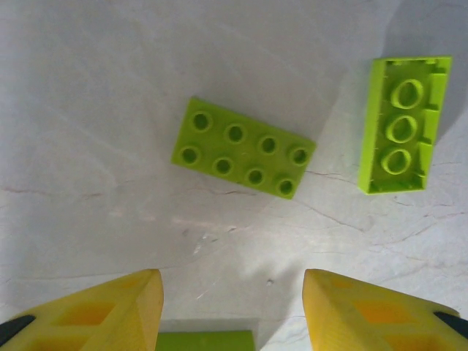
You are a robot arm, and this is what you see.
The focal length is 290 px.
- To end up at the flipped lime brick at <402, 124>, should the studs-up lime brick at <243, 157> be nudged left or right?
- right
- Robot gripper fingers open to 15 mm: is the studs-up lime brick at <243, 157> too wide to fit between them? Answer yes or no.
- yes
